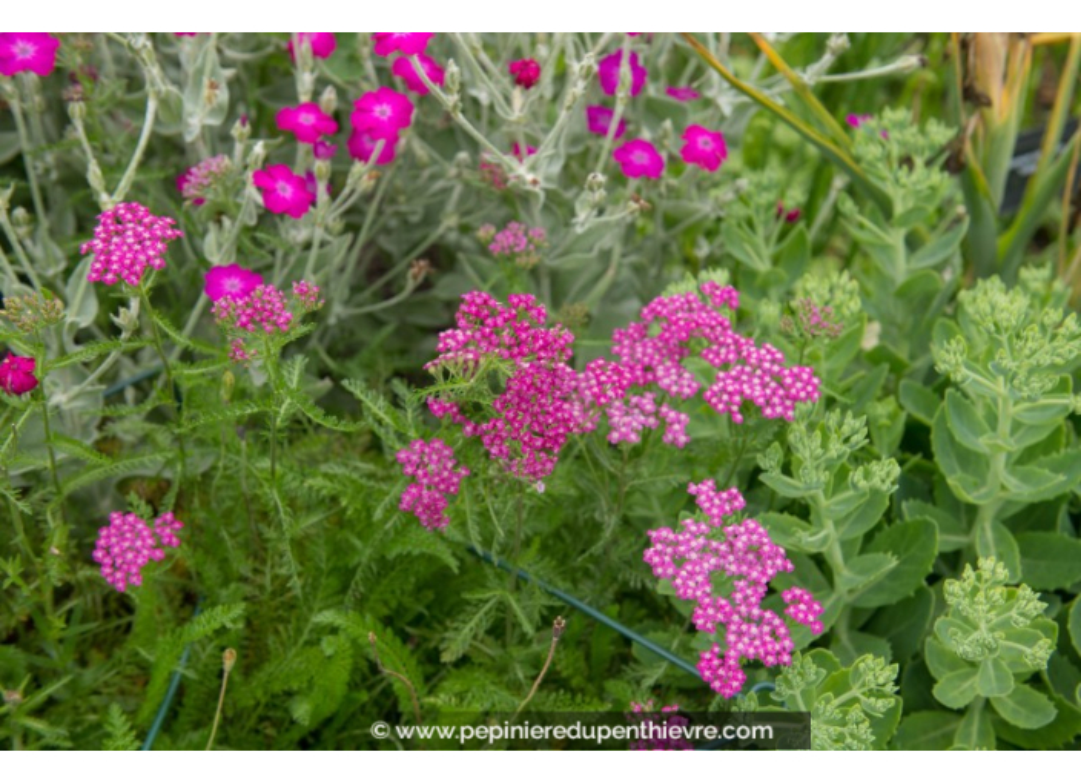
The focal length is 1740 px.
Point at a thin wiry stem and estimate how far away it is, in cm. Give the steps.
Pixel: (547, 664)
Edge pixels: (513, 719), (562, 619)
Size in the image = sqrt((562 - 513)^2 + (719 - 619)^2) = 111 px
True size ≈ 5.0 cm
Distance from the camera = focal length * true size / size in the image = 1740 * 5.0 / 111 = 78.4 cm
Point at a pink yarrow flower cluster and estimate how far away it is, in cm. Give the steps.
Pixel: (677, 383)
Edge pixels: (582, 379), (813, 370)
Size in the image = sqrt((813 - 582)^2 + (379 - 370)^2) = 231 px
True size ≈ 10.6 cm
Distance from the camera = focal length * true size / size in the image = 1740 * 10.6 / 231 = 79.8 cm
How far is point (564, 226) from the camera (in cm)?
105.2
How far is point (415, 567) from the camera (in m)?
0.89
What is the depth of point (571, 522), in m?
0.93
